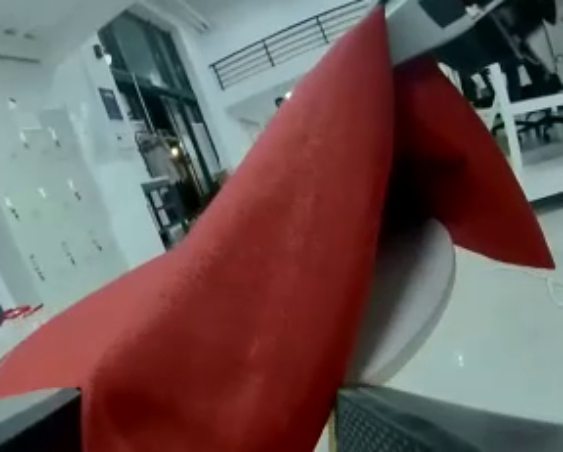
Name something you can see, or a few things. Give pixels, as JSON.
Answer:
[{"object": "table", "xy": [423, 294]}, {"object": "tablecloth", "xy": [253, 331]}]

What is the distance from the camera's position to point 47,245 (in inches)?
64.68

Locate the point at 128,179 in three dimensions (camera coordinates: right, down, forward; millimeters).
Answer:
(-1492, -487, 2622)

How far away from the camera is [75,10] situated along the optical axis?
6.853ft

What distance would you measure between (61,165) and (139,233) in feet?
3.254

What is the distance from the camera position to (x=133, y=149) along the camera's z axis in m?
3.610

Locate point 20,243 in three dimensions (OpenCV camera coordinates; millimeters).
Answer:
(-1681, 97, 1439)

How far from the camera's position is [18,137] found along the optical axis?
1.540 m

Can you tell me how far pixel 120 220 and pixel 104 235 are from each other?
245 millimetres

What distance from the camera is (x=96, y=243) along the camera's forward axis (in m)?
2.103

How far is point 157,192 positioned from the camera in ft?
12.446

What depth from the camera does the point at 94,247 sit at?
2.071 m

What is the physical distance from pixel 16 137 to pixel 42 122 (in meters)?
0.307

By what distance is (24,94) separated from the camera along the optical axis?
6.741ft
